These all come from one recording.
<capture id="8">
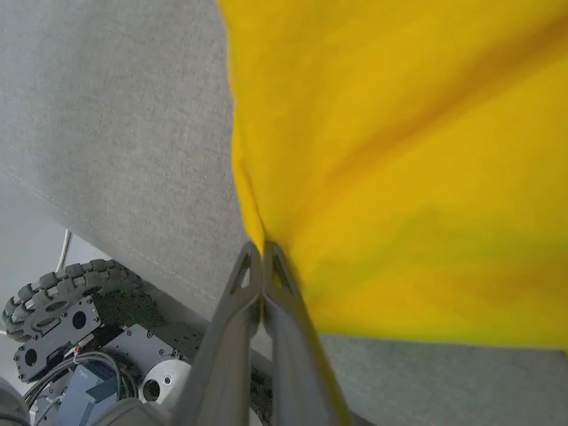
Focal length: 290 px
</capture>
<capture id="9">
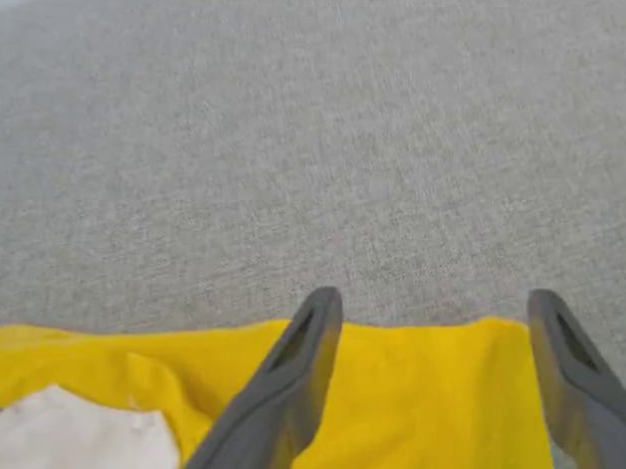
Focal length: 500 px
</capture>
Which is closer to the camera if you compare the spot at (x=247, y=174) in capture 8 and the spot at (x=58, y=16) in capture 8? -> the spot at (x=247, y=174) in capture 8
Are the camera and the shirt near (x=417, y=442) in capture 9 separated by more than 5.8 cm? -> yes
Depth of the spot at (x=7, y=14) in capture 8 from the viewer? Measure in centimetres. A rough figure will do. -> 22 cm
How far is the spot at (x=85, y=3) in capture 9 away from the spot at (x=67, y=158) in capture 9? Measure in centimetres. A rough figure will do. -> 14 cm
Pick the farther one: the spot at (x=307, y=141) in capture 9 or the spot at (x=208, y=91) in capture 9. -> the spot at (x=208, y=91) in capture 9
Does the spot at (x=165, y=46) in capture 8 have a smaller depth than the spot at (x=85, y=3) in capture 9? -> yes
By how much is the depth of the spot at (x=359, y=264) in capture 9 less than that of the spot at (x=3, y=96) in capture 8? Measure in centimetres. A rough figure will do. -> 5 cm
